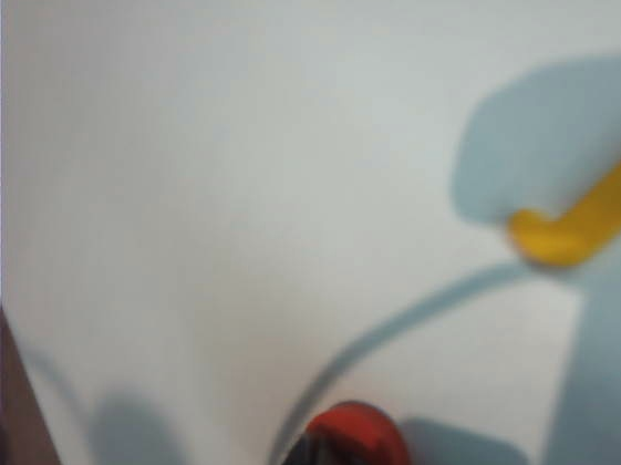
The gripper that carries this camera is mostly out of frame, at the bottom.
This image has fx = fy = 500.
distance gripper fingertips→the yellow letter at (614,203)? (in cm)
Answer: approximately 6.8 centimeters
What's the image-vertical offset of the orange-red letter at (371,450) from the gripper's line in the wrist camera? (in cm)
Answer: 0.4 centimeters up
Camera view: the orange-red letter at (371,450) left or right of the gripper?
Answer: right
